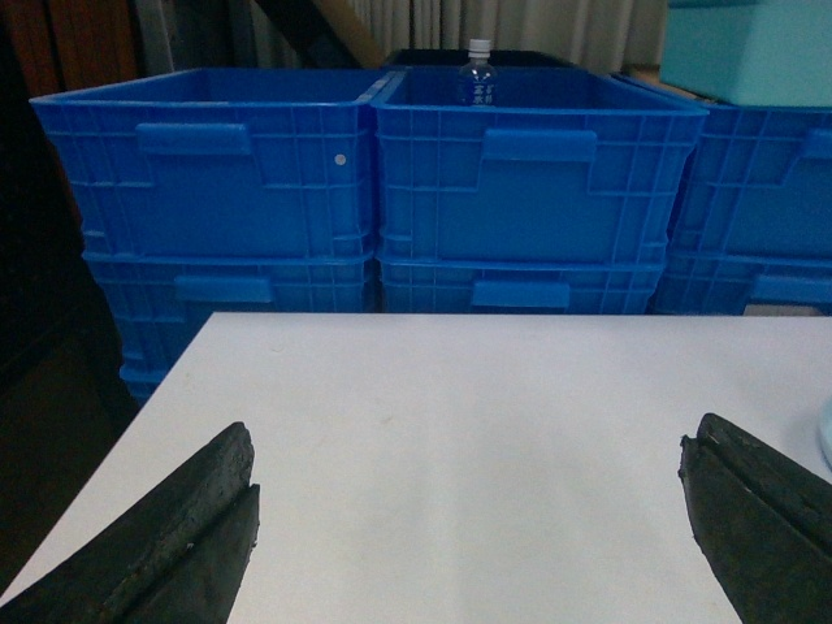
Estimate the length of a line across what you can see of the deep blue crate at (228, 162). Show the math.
True size ~ 30.2 cm
Edge pixels: (62, 160), (374, 164)
Size in the image = sqrt((374 - 62)**2 + (164 - 160)**2) = 312 px
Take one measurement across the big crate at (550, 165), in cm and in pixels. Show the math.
True size ~ 29.6 cm
Edge pixels: (380, 162), (681, 168)
Size in the image = sqrt((681 - 380)**2 + (168 - 162)**2) = 301 px
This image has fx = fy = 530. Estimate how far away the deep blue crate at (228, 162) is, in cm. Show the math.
Distance = focal length * true size / size in the image = 530 * 30.2 / 312 = 51.3 cm
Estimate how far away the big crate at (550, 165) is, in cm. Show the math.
Distance = focal length * true size / size in the image = 530 * 29.6 / 301 = 52.1 cm
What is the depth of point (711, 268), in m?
0.60
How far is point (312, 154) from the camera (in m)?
0.50
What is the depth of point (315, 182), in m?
0.52
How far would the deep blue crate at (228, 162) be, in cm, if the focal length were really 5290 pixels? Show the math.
Distance = focal length * true size / size in the image = 5290 * 30.2 / 312 = 512.0 cm
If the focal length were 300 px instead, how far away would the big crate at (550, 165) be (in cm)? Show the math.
Distance = focal length * true size / size in the image = 300 * 29.6 / 301 = 29.5 cm
